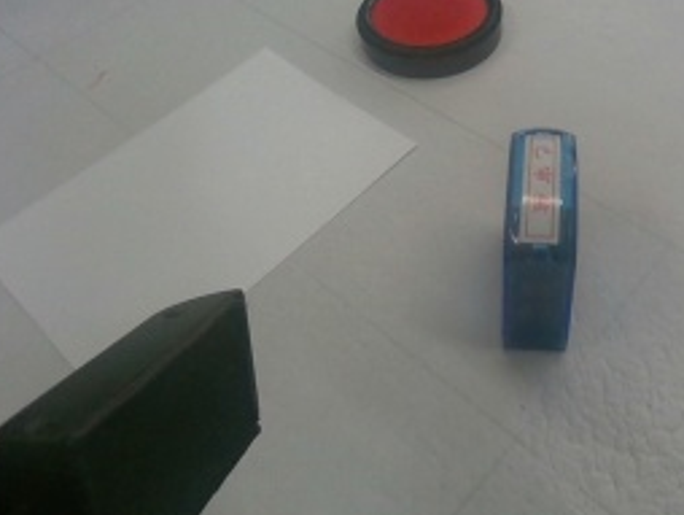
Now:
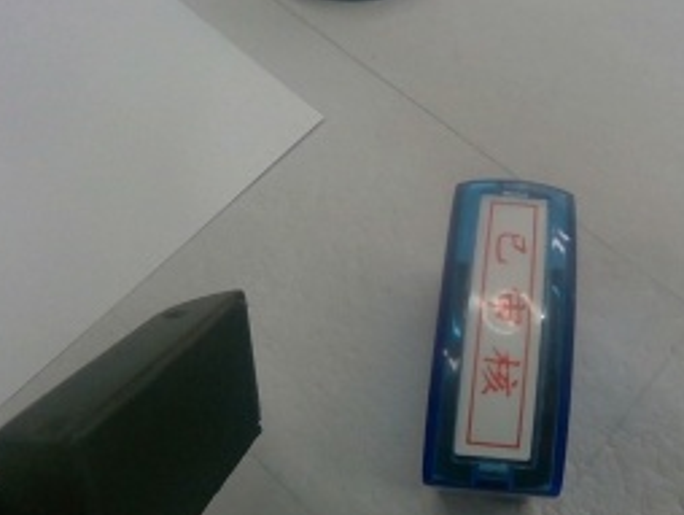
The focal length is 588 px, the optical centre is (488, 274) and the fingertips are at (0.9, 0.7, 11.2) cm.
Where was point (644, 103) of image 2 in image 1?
[627, 126]
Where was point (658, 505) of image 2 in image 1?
[650, 353]
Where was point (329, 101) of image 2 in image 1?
[419, 136]
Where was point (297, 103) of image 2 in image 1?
[398, 138]
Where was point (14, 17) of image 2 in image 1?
[219, 101]
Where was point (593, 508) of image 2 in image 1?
[607, 356]
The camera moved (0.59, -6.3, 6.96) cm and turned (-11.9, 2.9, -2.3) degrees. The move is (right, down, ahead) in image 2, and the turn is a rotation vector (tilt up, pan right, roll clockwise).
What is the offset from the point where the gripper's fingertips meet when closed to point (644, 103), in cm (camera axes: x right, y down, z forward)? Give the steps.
In image 1: (627, 126)
Lens distortion: small
Without the rotation = (627, 126) rotated by (11.9, -2.9, 2.3) degrees = (614, -5)
Parallax in y = -5 - 103 = -108 px
Pixels from centre = -5 - 274 = -279 px
Depth = (focal length × move down - pixels from centre × move ahead) / parallax = (588 × (-6.3) - (-279) × 6.96) / (-108) = (-3704.4 - (-1941.84)) / (-108) = -1762.56 / (-108) = 16.3 cm
Right of the camera = (x - centre x) × depth / focal length = (644 - 488) × 16.3 / 588 = 4.3 cm
Down from the camera = (y - centre y) × depth / focal length = (103 - 274) × 16.3 / 588 = -4.7 cm
From the fingertips = (right, down, depth) - fingertips = (4.3, -4.7, 16.3) - (0.9, 0.7, 11.2) = (3.4, -5.4, 5.1) cm
Between the fingers? no
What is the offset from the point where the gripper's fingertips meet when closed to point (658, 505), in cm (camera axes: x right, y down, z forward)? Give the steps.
In image 1: (650, 353)
Lens distortion: small
Without the rotation = (650, 353) rotated by (11.9, -2.9, 2.3) degrees = (616, 236)
Parallax in y = 236 - 505 = -269 px
Pixels from centre = 236 - 274 = -38 px
Depth = (focal length × move down - pixels from centre × move ahead) / parallax = (588 × (-6.3) - (-38) × 6.96) / (-269) = (-3704.4 - (-264.48)) / (-269) = -3439.92 / (-269) = 12.8 cm
Right of the camera = (x - centre x) × depth / focal length = (658 - 488) × 12.8 / 588 = 3.7 cm
Down from the camera = (y - centre y) × depth / focal length = (505 - 274) × 12.8 / 588 = 5.0 cm
From the fingertips = (right, down, depth) - fingertips = (3.7, 5.0, 12.8) - (0.9, 0.7, 11.2) = (2.8, 4.3, 1.6) cm
Between the fingers? no
